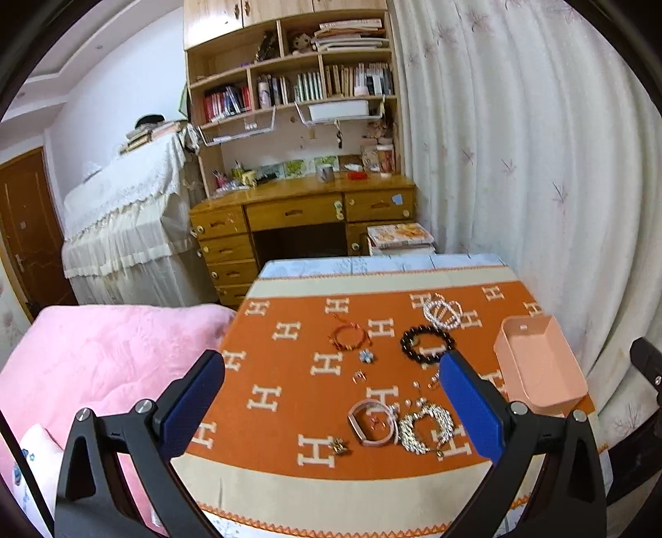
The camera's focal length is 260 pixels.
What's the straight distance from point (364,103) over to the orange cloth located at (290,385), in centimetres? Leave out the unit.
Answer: 131.7
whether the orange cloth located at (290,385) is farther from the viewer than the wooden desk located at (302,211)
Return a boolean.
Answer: false
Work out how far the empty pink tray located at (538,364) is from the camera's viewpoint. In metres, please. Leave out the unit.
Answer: 0.302
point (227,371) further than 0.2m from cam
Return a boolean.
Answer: true
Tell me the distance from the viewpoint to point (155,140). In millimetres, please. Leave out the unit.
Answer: 1108
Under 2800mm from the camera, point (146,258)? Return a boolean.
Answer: true
